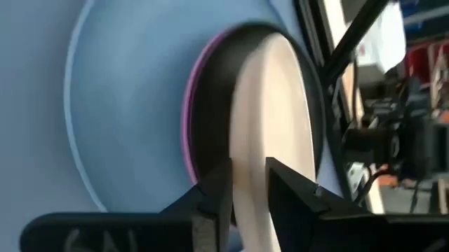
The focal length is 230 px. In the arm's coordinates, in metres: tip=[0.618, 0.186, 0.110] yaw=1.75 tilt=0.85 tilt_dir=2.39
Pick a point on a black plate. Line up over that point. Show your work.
Black plate: at (210, 105)
Spot straight below the gripper: (186, 161)
Error right in the image ~ 0.013 m
Error up in the image ~ 0.038 m
Image right, in the arm's axes = (cos(yaw), sin(yaw)) = (cos(1.75), sin(1.75)) = (-0.178, 0.984)
Image up, in the arm's axes = (-sin(yaw), cos(yaw)) = (-0.984, -0.178)
Move = error right * image right + error up * image up = 0.013 * (-0.178, 0.984) + 0.038 * (-0.984, -0.178) = (-0.040, 0.006) m
Target = tip + move = (0.618, 0.186) + (-0.040, 0.006) = (0.578, 0.192) m
Distance to move = sqrt((-0.040)**2 + 0.006**2) = 0.040 m
Lined up before moving (within 0.02 m)? 0.040 >= 0.02, so no
